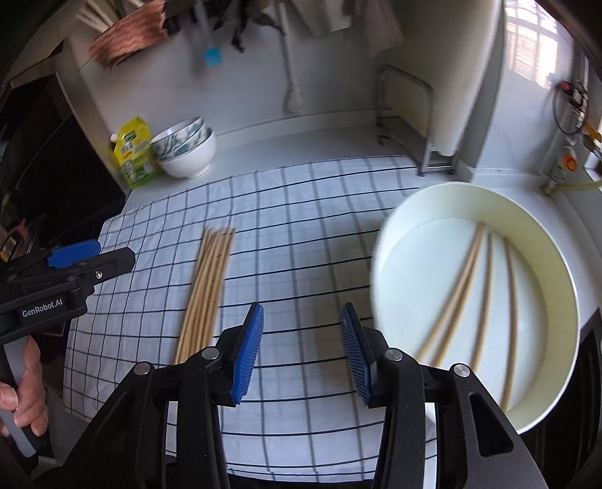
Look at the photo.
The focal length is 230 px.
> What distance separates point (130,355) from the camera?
9.4in
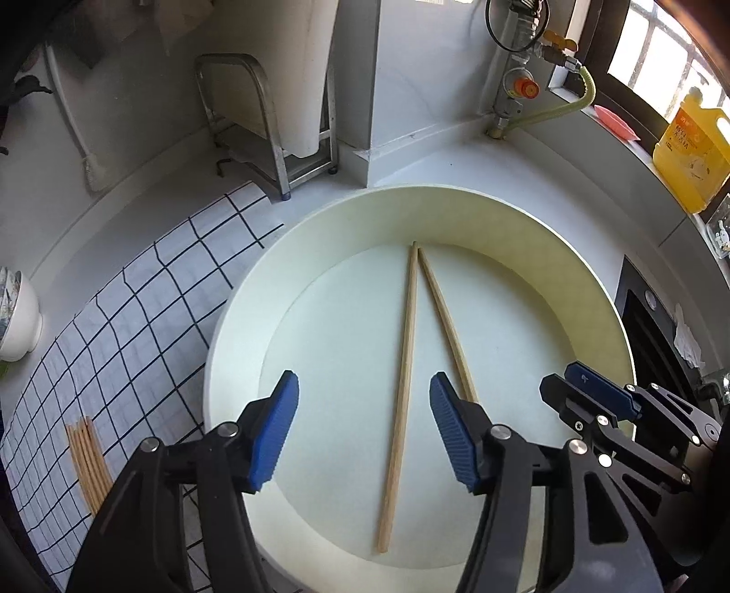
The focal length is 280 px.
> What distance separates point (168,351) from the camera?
8.1in
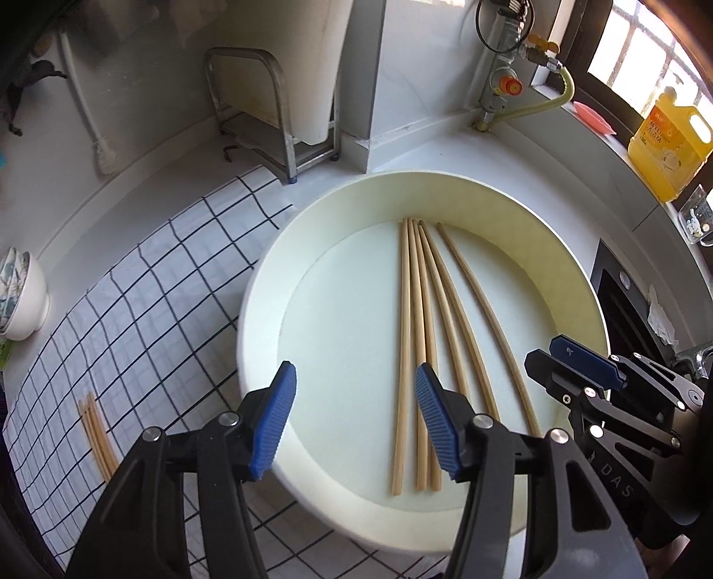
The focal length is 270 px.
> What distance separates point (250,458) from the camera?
2.4in
